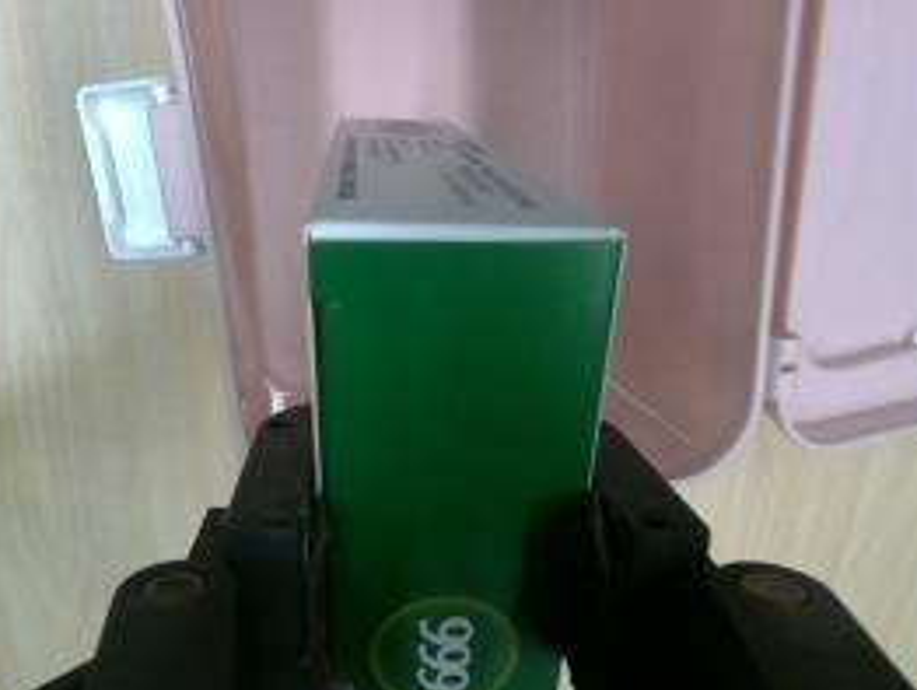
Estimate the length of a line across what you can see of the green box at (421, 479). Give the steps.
Physical span ≈ 2.9 cm
Edge pixels: (320, 479), (589, 479)
Apparent span = 589 - 320 = 269 px
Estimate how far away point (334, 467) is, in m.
0.080
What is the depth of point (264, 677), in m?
0.081
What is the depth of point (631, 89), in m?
0.292
